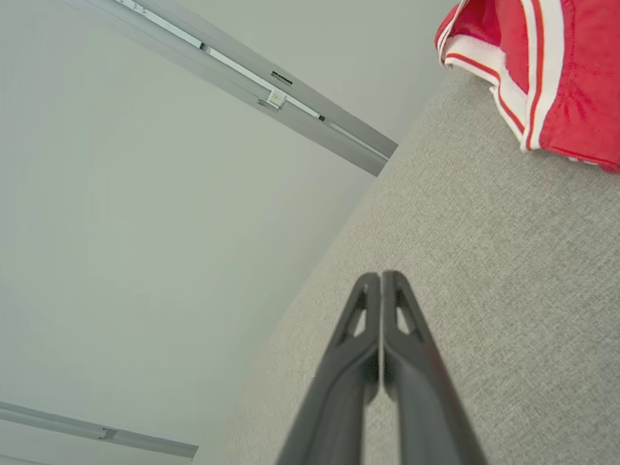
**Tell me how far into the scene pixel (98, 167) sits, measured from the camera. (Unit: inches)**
30.0 in

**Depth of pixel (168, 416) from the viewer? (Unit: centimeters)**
112.0 cm

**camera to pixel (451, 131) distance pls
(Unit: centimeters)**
31.9 cm

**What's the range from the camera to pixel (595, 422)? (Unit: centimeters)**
13.0 cm

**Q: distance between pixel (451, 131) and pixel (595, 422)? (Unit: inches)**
9.6 in

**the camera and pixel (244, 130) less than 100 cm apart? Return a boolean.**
True

